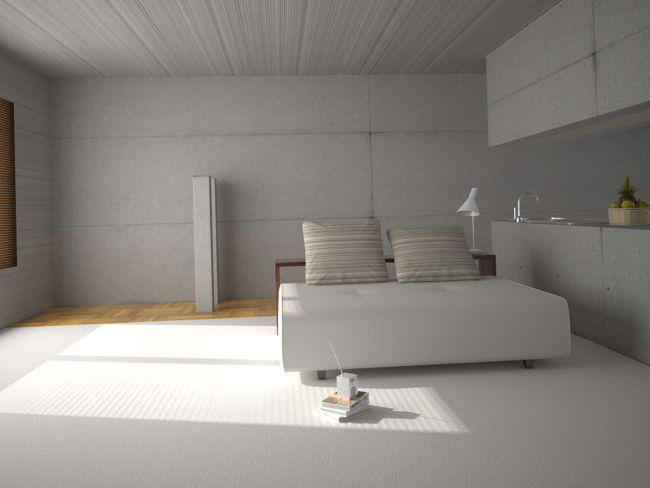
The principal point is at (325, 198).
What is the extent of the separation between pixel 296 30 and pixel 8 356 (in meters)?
4.19

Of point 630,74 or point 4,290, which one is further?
point 4,290

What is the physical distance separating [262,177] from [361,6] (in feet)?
10.7

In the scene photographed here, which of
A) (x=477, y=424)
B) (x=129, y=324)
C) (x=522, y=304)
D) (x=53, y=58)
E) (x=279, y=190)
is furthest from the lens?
(x=279, y=190)

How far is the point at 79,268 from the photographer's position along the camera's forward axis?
773 cm

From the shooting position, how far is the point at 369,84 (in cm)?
810

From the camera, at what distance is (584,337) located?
201 inches

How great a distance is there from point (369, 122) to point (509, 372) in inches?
184

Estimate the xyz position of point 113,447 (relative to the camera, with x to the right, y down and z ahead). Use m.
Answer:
(-1.13, 1.33, 3.01)

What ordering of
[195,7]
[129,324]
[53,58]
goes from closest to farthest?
[195,7] → [129,324] → [53,58]

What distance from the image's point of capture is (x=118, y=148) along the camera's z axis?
7802mm

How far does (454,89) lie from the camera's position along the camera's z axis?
8.20 metres

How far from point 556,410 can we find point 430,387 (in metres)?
0.82

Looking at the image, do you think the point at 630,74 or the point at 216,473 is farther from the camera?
the point at 630,74

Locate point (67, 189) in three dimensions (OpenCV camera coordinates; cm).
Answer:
(-355, -14, 774)

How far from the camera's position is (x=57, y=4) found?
5052 millimetres

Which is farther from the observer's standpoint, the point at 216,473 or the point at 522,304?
the point at 522,304

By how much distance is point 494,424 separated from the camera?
316 cm

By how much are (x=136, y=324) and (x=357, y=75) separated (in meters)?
4.48

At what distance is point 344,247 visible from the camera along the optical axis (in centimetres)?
539

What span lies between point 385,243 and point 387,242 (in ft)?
0.11

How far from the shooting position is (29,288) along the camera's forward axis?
6937 millimetres

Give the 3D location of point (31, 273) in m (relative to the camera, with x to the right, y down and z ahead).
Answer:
(-3.66, 0.93, 7.00)
